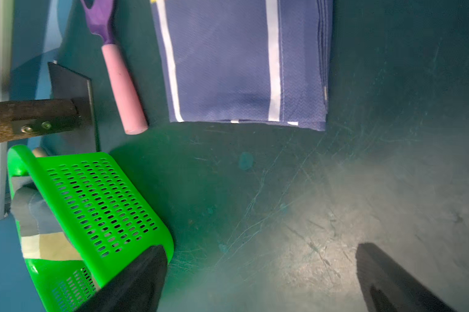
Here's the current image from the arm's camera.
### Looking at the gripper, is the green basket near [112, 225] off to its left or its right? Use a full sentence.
Relative to the end effector, the green basket near [112, 225] falls on the left.

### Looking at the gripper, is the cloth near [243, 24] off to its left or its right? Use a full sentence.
Relative to the end effector, the cloth near [243, 24] falls on the left.

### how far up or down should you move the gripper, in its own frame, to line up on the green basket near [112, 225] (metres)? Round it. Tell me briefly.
Go 0.10 metres down.

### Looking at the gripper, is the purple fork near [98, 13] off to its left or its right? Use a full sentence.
Relative to the end effector, the purple fork near [98, 13] falls on the left.

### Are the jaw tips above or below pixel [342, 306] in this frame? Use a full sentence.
The jaw tips appear above pixel [342, 306] in the frame.

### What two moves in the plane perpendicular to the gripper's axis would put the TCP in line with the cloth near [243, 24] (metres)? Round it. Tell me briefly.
Shift 0.01 metres left and 0.10 metres up.

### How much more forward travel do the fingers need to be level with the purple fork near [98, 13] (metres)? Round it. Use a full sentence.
Moving straight along its axis, the tool tip reaches the level of the purple fork near [98, 13] after 0.23 metres.

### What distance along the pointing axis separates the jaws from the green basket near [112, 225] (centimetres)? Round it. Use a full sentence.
The axial distance from the jaws to the green basket near [112, 225] is 11 centimetres.

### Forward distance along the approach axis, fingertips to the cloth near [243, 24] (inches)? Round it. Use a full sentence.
Depth-wise, along the approach, the cloth near [243, 24] lies in front of the fingers by 5 inches.

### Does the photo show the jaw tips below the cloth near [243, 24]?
Yes.

